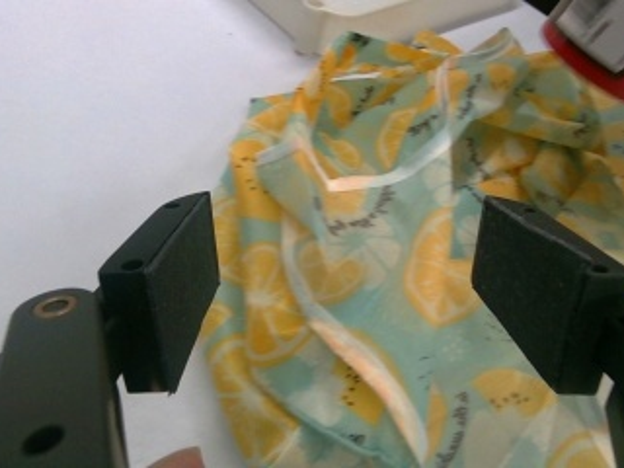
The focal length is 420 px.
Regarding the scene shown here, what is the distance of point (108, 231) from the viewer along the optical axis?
0.20m

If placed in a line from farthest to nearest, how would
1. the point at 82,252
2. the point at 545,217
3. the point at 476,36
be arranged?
the point at 476,36
the point at 82,252
the point at 545,217

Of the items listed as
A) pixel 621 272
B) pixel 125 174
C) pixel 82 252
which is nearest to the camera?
pixel 621 272

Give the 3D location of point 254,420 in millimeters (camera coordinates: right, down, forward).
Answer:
(-20, 66, 150)

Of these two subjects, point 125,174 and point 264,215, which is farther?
point 125,174

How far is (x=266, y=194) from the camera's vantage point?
182mm

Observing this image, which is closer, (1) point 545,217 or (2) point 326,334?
(1) point 545,217

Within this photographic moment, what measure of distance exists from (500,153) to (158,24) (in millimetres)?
251

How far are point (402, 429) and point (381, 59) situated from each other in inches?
7.51

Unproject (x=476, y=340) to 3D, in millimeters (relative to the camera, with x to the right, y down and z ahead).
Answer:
(68, 44, 173)

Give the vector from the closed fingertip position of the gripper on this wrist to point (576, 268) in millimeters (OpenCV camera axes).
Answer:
(40, 11, -34)

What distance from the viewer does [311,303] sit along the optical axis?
0.507 ft

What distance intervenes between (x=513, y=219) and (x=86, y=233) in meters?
0.18

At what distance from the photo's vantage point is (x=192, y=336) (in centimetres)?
9.2

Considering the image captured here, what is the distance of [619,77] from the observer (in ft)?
0.59

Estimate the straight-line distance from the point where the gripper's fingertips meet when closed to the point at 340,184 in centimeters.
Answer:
7.0

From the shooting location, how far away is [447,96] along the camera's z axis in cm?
21.6

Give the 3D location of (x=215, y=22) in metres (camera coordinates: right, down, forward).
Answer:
(-0.073, -0.160, 0.320)

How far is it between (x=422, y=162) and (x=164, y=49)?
20.6 centimetres

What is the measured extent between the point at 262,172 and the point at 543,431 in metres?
0.15

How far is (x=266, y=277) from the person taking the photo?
6.61 inches

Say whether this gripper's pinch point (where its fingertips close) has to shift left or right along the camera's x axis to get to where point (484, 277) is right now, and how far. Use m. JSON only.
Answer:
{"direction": "right", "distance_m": 0.036}

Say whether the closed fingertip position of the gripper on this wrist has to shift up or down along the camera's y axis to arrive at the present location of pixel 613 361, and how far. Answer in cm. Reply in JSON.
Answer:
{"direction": "down", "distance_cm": 2.6}

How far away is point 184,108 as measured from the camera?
0.857 ft

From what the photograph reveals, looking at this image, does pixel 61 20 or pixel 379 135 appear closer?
pixel 379 135

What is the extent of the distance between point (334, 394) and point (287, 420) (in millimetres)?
18

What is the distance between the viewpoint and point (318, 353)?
0.498ft
